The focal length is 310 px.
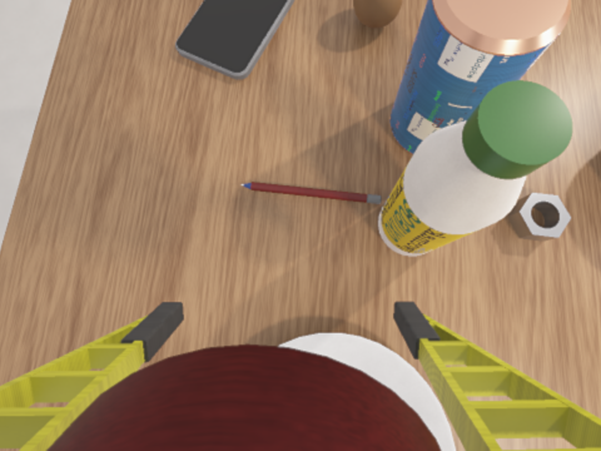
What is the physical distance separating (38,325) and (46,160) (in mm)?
135

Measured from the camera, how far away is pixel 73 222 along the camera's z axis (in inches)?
10.68

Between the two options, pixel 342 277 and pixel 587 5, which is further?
pixel 587 5

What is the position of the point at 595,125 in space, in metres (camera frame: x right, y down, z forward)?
(0.248, -0.084, 0.244)

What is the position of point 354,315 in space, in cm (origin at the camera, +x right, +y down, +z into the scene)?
(4.1, 6.7, 23.2)

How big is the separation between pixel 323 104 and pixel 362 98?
0.113ft

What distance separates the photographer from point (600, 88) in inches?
9.88

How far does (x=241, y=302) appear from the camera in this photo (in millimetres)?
243

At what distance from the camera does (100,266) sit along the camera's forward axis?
261 mm

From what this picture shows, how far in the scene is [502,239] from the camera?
9.16 inches

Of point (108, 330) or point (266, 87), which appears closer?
point (108, 330)

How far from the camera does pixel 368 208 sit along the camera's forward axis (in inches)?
9.80

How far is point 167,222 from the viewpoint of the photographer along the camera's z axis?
263 millimetres

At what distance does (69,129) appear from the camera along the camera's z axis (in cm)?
29.1

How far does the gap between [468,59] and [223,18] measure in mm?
235

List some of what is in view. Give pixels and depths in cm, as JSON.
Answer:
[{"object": "pen", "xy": [313, 192], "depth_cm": 24.9}, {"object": "bottle", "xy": [471, 169], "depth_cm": 11.2}, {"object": "can", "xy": [468, 59], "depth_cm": 14.7}, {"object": "phone", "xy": [232, 34], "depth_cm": 28.7}, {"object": "nut", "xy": [549, 212], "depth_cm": 22.6}]

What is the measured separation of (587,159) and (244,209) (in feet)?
0.930
